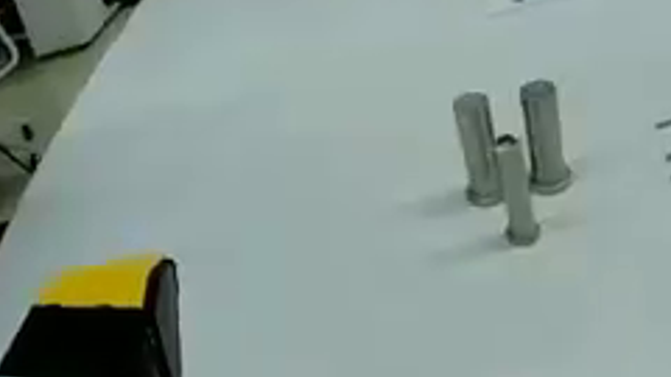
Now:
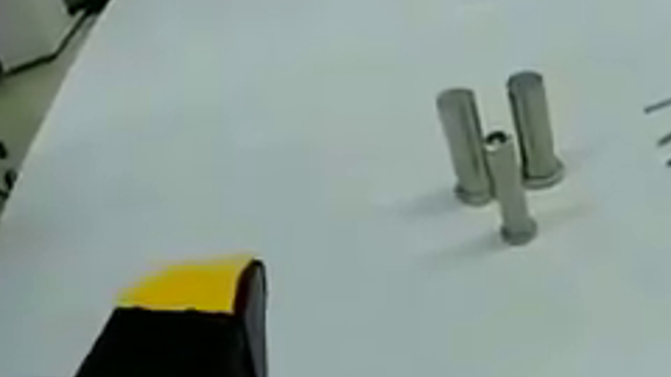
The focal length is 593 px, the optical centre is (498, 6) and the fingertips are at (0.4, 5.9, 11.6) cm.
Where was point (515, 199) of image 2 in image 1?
[521, 203]
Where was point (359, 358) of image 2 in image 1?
[360, 349]
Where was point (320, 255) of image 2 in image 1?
[329, 249]
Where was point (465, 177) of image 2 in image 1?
[476, 179]
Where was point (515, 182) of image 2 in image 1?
[522, 187]
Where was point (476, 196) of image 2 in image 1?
[485, 198]
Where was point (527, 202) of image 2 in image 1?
[532, 206]
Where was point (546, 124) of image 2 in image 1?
[556, 132]
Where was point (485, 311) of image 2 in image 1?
[484, 307]
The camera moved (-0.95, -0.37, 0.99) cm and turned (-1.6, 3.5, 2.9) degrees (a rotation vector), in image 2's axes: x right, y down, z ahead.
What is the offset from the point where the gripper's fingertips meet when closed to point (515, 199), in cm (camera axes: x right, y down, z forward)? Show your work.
Same point in image 1: (521, 203)
Lens distortion: small
Without the rotation = (521, 203) rotated by (1.6, -3.5, -2.9) degrees = (494, 184)
Parallax in x = 494 − 515 = -21 px
Pixels from centre = 494 − 498 = -4 px
Depth = (focal length × move right − pixels from centre × move ahead) / parallax = (593 × (-0.95) − (-4) × 0.99) / (-21) = (-563.35 − (-3.96)) / (-21) = -559.39 / (-21) = 26.6 cm
Right of the camera ≈ 0.8 cm
Down from the camera ≈ 9.0 cm
Offset = (right, down, depth) − fingertips = (0.8, 9.0, 26.6) − (0.4, 5.9, 11.6) = (0.4, 3.1, 15.0) cm
If I closed now, would that point be between the fingertips? no
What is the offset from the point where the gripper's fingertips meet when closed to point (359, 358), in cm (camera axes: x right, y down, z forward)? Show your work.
Same point in image 1: (360, 349)
Lens distortion: too large to triangulate
Estimated depth ≈ 22.5 cm
Right of the camera ≈ -6.2 cm
Down from the camera ≈ 15.7 cm
Offset = (right, down, depth) − fingertips = (-6.2, 15.7, 22.5) − (0.4, 5.9, 11.6) = (-6.6, 9.8, 10.9) cm
If I closed now, would that point be between the fingertips? no
